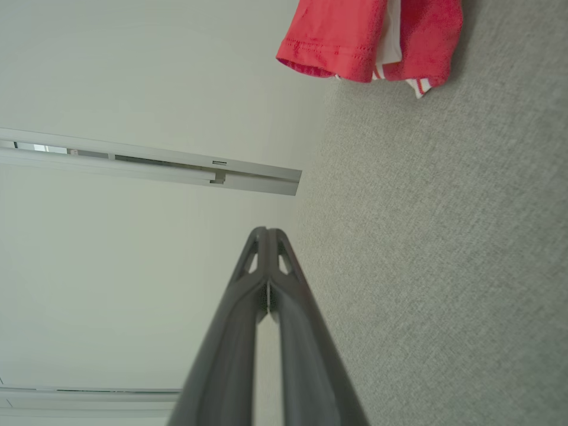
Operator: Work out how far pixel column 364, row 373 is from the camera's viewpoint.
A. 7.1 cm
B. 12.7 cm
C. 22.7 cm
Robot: C
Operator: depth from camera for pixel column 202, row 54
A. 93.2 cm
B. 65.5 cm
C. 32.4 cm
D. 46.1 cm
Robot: D
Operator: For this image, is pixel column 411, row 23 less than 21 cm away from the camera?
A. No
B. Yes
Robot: B
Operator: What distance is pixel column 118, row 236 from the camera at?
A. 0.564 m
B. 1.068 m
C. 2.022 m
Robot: A
